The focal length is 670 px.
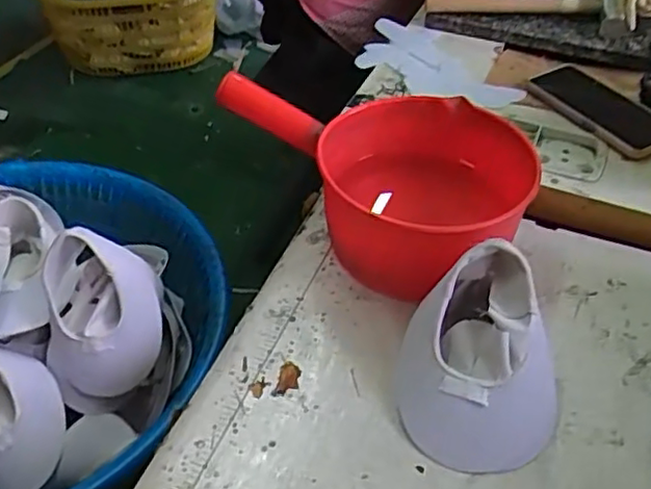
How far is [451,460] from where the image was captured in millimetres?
481

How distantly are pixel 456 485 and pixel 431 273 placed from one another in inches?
6.63

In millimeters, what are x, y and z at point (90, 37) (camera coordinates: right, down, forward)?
(-774, -681, 2225)

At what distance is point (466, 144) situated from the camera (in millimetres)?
648

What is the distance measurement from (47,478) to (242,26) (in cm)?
224.1

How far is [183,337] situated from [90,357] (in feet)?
0.474

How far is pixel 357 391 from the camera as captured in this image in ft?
1.730

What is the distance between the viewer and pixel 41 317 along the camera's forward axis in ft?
2.176

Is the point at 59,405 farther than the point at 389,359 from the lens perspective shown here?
Yes

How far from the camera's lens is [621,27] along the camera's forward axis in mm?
885

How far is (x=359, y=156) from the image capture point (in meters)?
0.668

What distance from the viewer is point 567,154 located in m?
0.725

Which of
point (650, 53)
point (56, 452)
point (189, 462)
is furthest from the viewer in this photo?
point (650, 53)

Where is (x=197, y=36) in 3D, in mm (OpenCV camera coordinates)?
(-446, -721, 2343)

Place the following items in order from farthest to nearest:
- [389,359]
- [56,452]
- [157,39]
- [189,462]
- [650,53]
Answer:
[157,39]
[650,53]
[56,452]
[389,359]
[189,462]

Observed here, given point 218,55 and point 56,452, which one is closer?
point 56,452

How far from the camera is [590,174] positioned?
68.2 cm

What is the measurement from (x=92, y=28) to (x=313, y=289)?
188.9cm

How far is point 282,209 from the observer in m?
1.800

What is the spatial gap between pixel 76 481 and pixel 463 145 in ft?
1.578

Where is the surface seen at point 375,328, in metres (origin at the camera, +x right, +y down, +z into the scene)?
(0.042, 0.070, 0.567)

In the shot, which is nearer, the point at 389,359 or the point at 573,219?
the point at 389,359

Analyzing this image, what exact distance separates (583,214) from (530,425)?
0.260m
